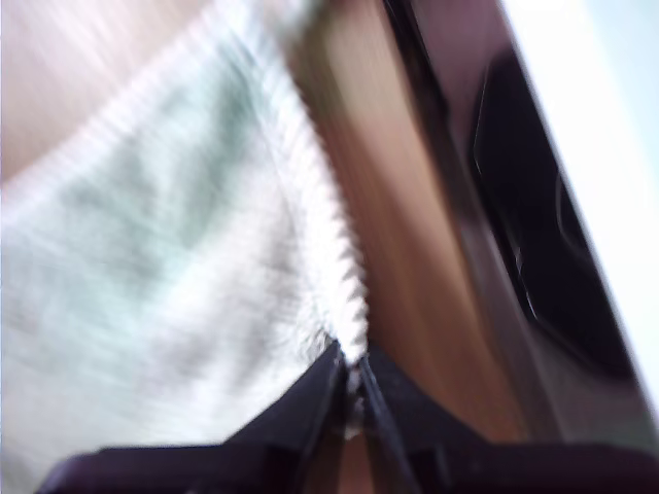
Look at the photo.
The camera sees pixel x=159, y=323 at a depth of 16.7 centimetres.
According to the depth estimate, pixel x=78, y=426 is 18.3 centimetres from the camera.
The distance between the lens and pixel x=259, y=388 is 15.2 centimetres.
